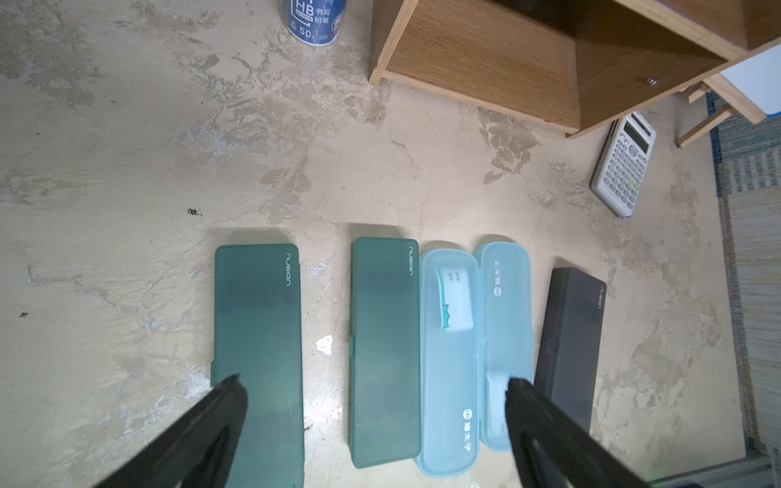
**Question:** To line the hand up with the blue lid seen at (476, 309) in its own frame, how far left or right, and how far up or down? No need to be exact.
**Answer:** right by 11 cm and down by 12 cm

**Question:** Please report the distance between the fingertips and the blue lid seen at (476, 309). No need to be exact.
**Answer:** 24 cm

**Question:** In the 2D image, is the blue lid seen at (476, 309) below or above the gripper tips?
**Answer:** above

